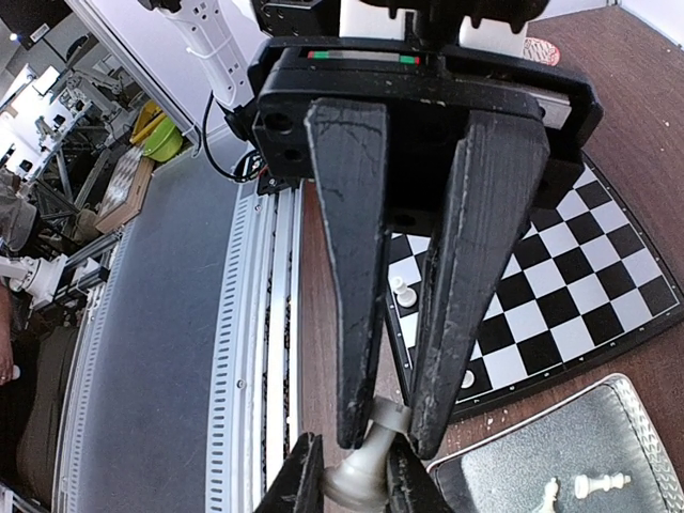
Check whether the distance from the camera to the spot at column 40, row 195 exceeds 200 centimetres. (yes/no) yes
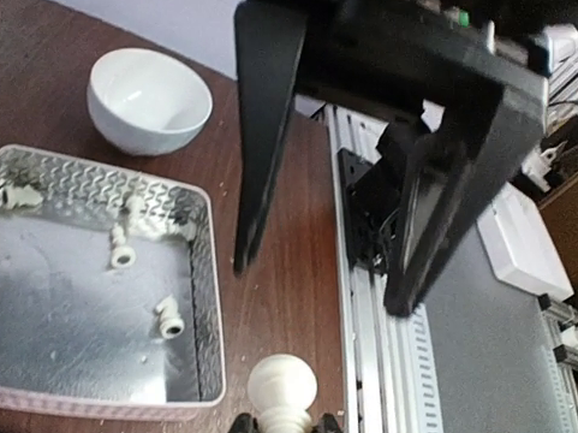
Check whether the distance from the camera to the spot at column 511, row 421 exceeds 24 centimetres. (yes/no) yes
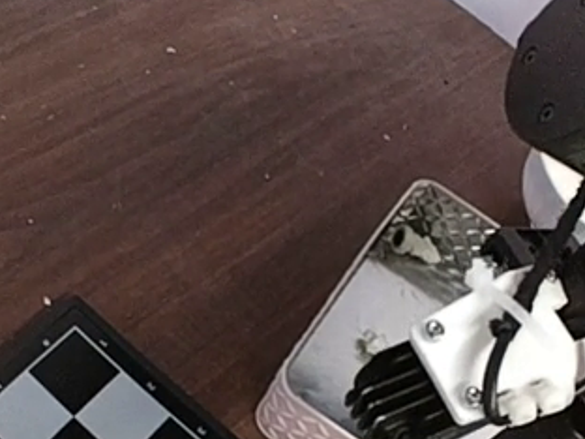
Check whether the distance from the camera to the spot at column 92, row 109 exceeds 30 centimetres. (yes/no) yes
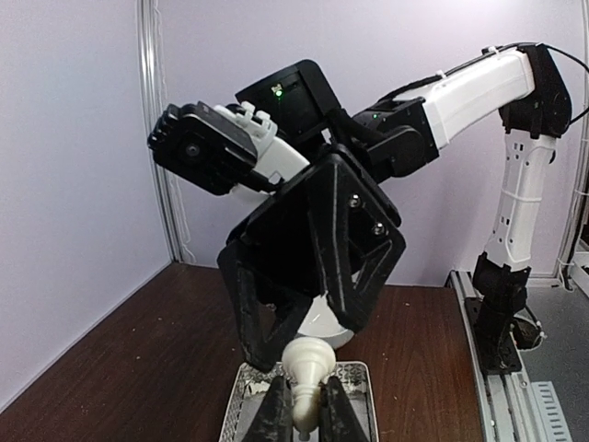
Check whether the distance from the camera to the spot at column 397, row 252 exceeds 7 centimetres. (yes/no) yes
